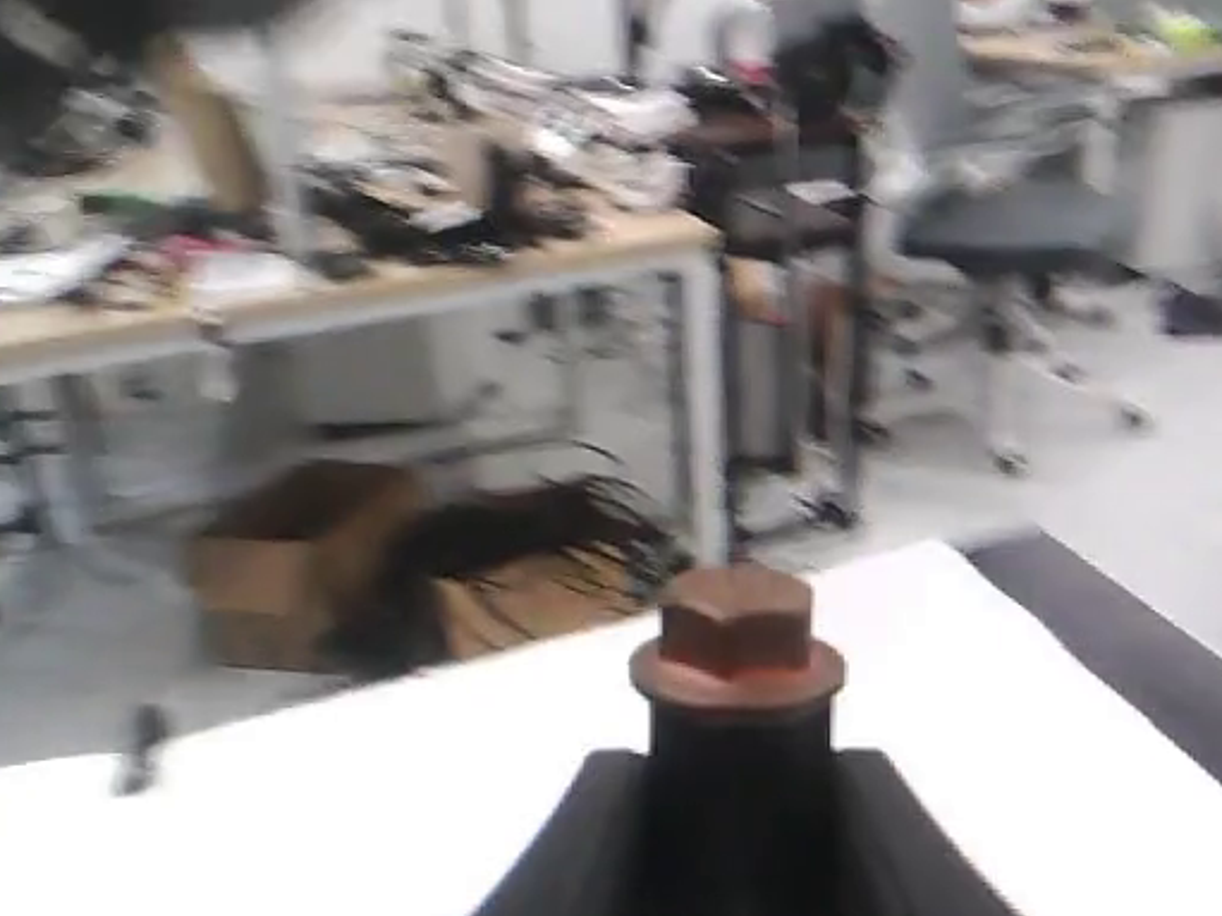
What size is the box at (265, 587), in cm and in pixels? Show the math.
Physical size ≈ 43.2 cm
Opposite edges: (219, 661), (346, 461)
Size in the image = √((346 - 219)² + (661 - 461)²) = 237 px
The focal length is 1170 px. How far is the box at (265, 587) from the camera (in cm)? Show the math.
Depth = focal length × physical size / size in the image = 1170 × 43.2 / 237 = 213.3 cm
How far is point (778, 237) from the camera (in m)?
2.08
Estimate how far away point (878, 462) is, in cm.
266.8
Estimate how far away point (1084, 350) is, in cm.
321.2
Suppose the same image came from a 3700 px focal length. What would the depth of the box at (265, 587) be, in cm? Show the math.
Depth = focal length × physical size / size in the image = 3700 × 43.2 / 237 = 674.4 cm
